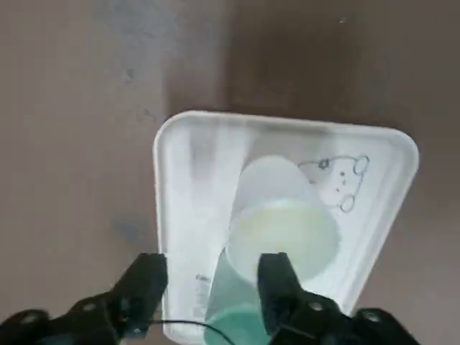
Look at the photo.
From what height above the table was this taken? About 22.0 centimetres.
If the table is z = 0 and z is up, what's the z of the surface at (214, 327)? About 9.1 centimetres.
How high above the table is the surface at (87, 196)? About 0.0 centimetres.
